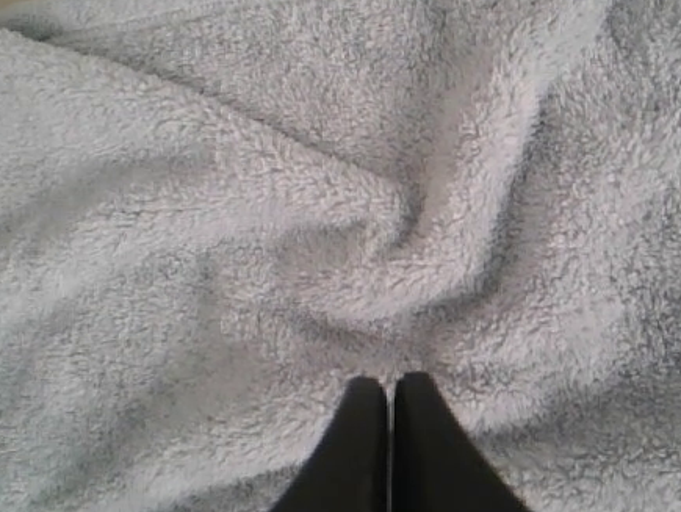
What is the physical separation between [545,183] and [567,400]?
62 millimetres

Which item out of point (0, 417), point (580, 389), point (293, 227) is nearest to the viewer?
point (580, 389)

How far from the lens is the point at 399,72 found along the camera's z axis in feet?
0.803

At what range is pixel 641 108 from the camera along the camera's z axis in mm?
213

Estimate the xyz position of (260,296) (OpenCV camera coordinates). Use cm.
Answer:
(-2.6, 1.3, 25.9)

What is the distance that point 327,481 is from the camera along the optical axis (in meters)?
0.086

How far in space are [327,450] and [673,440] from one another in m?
0.146

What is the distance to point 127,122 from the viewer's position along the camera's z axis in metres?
0.284

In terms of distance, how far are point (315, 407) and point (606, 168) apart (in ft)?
0.377

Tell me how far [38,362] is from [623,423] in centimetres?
20.6

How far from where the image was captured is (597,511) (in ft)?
0.695

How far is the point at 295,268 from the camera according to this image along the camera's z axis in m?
0.255

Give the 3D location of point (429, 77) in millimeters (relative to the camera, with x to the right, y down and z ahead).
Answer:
(28, -56, 240)

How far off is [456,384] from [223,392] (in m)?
0.081

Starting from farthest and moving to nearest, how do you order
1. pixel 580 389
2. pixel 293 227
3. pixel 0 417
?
pixel 0 417
pixel 293 227
pixel 580 389

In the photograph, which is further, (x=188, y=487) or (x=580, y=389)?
(x=188, y=487)

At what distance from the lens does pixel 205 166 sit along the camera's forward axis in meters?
0.270

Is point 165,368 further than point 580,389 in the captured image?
Yes

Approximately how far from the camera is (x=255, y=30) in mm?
267

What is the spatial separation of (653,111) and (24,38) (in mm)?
235

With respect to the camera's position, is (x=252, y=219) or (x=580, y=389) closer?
(x=580, y=389)

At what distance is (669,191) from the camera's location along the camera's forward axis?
0.209 m

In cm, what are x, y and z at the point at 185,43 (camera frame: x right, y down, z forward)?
(-5.5, -7.6, 27.8)
